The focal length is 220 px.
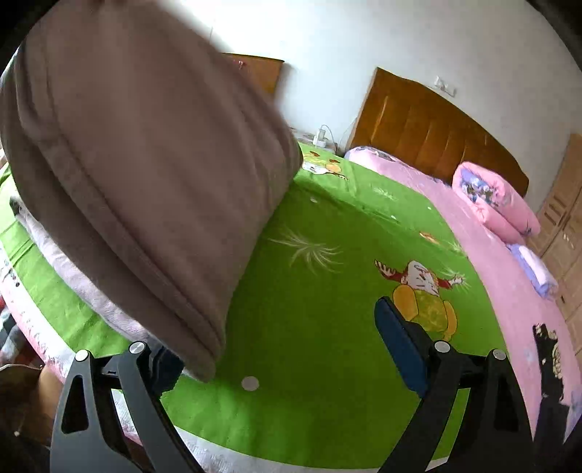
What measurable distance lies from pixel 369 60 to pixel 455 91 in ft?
2.275

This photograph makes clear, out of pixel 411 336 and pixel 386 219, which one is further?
pixel 386 219

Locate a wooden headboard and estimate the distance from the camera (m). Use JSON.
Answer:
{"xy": [429, 127], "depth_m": 1.142}

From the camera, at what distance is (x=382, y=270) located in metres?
0.218

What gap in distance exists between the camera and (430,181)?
3.688 ft

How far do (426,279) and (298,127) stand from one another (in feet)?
4.907

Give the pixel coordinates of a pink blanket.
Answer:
(490,254)

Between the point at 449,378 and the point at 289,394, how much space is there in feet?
0.300

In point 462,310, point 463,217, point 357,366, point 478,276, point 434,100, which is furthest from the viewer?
point 434,100

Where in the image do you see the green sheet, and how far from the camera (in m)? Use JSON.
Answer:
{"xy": [327, 309], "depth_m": 0.162}

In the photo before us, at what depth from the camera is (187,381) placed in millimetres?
95

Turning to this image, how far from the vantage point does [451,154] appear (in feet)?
3.909

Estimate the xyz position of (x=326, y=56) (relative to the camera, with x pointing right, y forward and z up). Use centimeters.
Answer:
(23.0, 110.6, 122.4)

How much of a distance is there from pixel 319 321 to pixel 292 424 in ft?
0.250

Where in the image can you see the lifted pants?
[145, 174]

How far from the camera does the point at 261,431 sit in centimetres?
8.6

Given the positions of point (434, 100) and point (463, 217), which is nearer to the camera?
point (463, 217)

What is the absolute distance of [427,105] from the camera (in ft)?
3.534

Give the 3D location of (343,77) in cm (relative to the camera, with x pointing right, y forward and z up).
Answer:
(34.5, 118.2, 109.3)

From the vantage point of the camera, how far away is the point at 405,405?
11.0cm

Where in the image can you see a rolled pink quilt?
(498, 203)

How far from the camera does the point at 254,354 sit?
0.121 m
